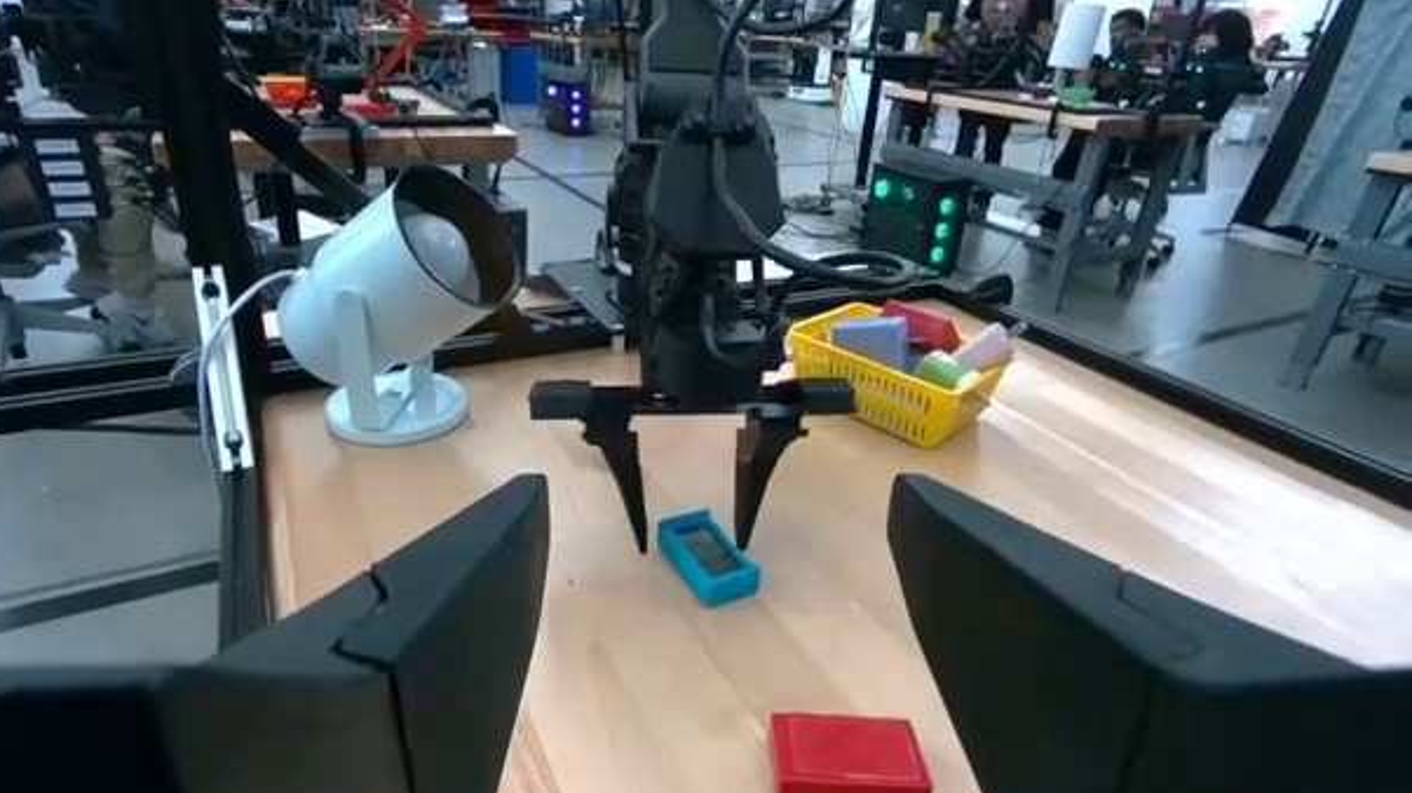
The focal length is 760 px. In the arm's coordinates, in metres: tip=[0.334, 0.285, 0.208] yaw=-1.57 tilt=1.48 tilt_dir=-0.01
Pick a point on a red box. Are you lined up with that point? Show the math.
Red box: pixel (845, 758)
Where the gripper would land, going straight down: below the image
Error right in the image ≈ 0.071 m
Error up in the image ≈ 0.123 m
Image right, in the arm's axes = (cos(yaw), sin(yaw)) = (cos(-1.57), sin(-1.57)) = (0.001, -1.000)
Image up, in the arm's axes = (-sin(yaw), cos(yaw)) = (1.000, 0.001)
Move = error right · image right + error up · image up = 0.071 · (0.001, -1.000) + 0.123 · (1.000, 0.001) = (0.123, -0.071) m
Target = tip + move = (0.334, 0.285) + (0.123, -0.071) = (0.457, 0.214) m
Length of the move = √(0.123² + (-0.071)²) = 0.142 m
Lined up (within 0.02 m)? 0.142 ≥ 0.02, so no
